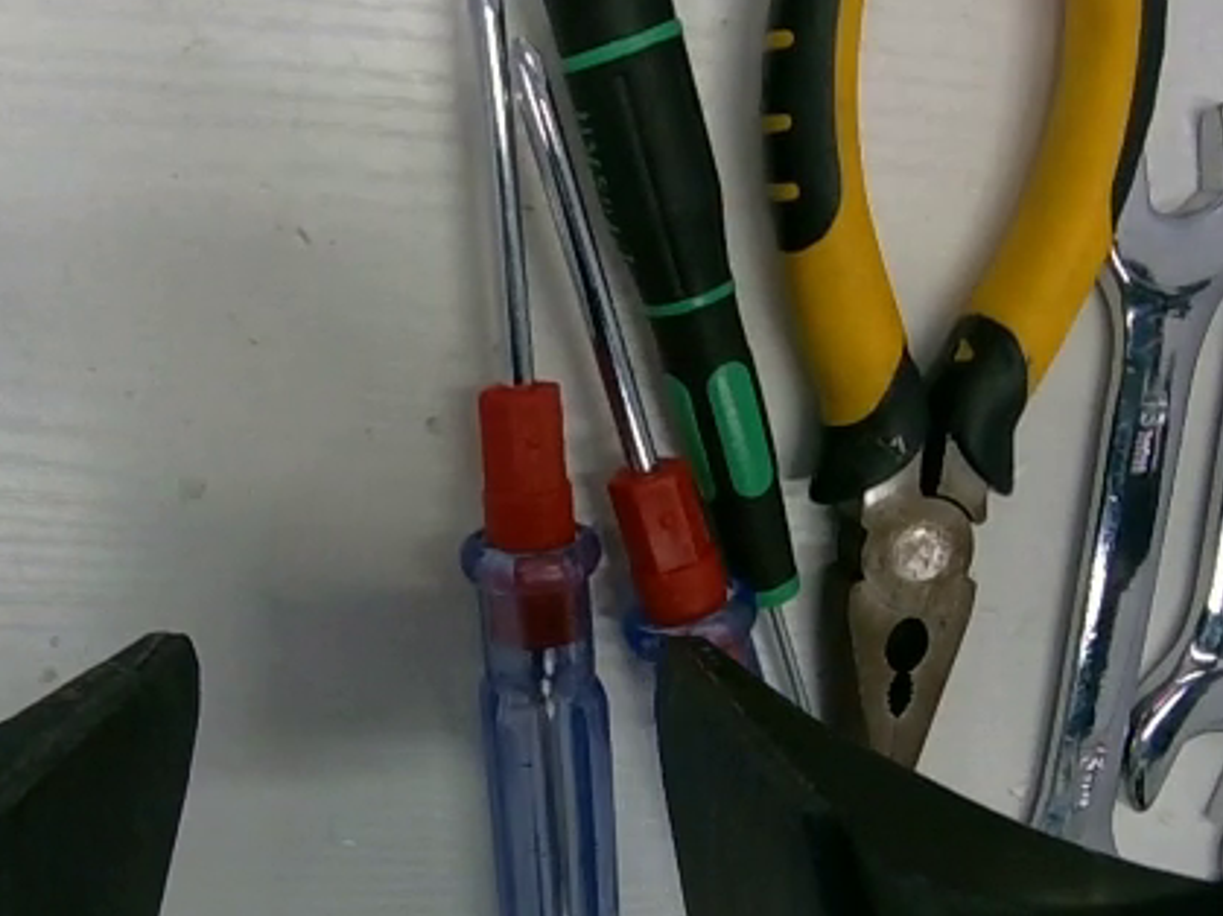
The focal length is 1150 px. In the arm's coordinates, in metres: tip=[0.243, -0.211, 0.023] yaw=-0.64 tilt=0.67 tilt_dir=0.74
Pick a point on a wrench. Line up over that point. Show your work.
Wrench: at (1174, 264)
Spot straight below the gripper: (404, 611)
Gap right in the image ≈ 0.121 m
Gap up in the image ≈ 0.050 m
Image right, in the arm's axes = (cos(yaw), sin(yaw)) = (cos(-0.64), sin(-0.64)) = (0.802, -0.597)
Image up, in the arm's axes = (-sin(yaw), cos(yaw)) = (0.597, 0.802)
Move = gap right × image right + gap up × image up = 0.121 × (0.802, -0.597) + 0.050 × (0.597, 0.802) = (0.127, -0.032) m
New position = tip + move = (0.243, -0.211) + (0.127, -0.032) = (0.370, -0.243) m
Length of the move = √(0.127² + (-0.032)²) = 0.131 m
Already lined up (within 0.02 m)? 0.131 ≥ 0.02, so no
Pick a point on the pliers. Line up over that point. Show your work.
Pliers: at (915, 447)
Spot straight below the gripper: (404, 611)
Gap right in the image ≈ 0.075 m
Gap up in the image ≈ 0.025 m
Image right, in the arm's axes = (cos(yaw), sin(yaw)) = (cos(-0.64), sin(-0.64)) = (0.802, -0.597)
Image up, in the arm's axes = (-sin(yaw), cos(yaw)) = (0.597, 0.802)
Move = gap right × image right + gap up × image up = 0.075 × (0.802, -0.597) + 0.025 × (0.597, 0.802) = (0.075, -0.025) m
New position = tip + move = (0.243, -0.211) + (0.075, -0.025) = (0.318, -0.236) m
Length of the move = √(0.075² + (-0.025)²) = 0.079 m
Already lined up (within 0.02 m)? 0.079 ≥ 0.02, so no
